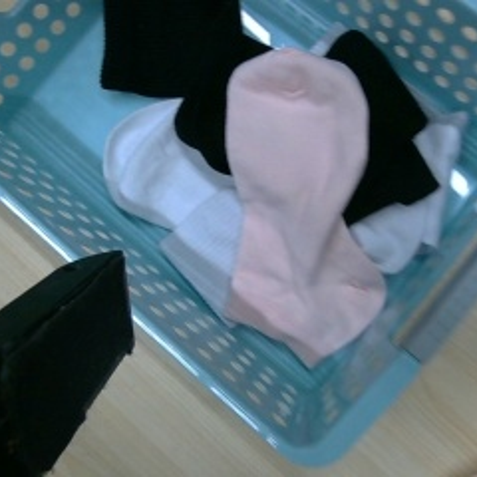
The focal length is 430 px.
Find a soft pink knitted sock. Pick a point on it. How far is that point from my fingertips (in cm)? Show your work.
Where the fingertips would meet: pixel (335, 263), depth ≈ 11.2 cm
Soft pink knitted sock: pixel (307, 295), depth ≈ 24.9 cm
Ahead = object depth - fingertip depth = 24.9 - 11.2 = 13.7 cm
Right of the fingertips ≈ -0.6 cm
Down from the fingertips ≈ 2.6 cm
Total distance = √(ahead² + right² + down²) = √(13.7² + (-0.6)² + 2.6²) = 14.0 cm
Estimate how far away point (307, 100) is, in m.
0.225
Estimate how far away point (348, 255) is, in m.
0.244
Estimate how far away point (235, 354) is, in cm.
22.6
